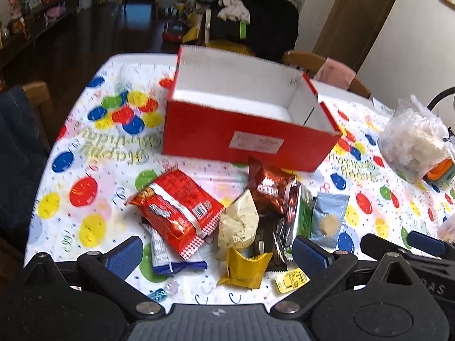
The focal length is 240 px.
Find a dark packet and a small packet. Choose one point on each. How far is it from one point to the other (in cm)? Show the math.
Dark packet: pixel (267, 241), depth ≈ 28.7 cm
Small packet: pixel (239, 222), depth ≈ 27.1 cm
Offset across the image ≈ 4.6 cm
Depth offset = 28.7 − 27.1 = 1.6 cm
Straight-line distance = √(offset across the image² + depth offset²) = √(4.6² + 1.6²) = 4.9 cm
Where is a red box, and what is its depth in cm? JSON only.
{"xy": [232, 122], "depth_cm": 32.2}
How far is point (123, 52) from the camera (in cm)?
200.6
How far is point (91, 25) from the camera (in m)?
2.417
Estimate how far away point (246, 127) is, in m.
0.330
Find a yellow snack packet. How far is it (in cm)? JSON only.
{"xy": [246, 272], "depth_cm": 25.9}
